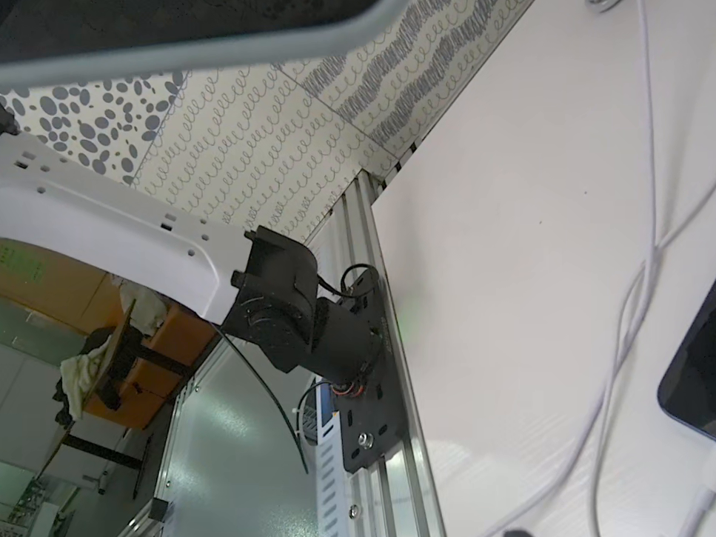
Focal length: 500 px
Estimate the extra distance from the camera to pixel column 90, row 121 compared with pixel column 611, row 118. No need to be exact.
28 cm
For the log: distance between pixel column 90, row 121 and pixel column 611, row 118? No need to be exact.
62 cm
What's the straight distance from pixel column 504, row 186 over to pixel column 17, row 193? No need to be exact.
38 cm
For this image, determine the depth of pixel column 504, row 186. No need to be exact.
44 cm
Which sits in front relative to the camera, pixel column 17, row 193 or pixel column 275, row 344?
Pixel column 17, row 193
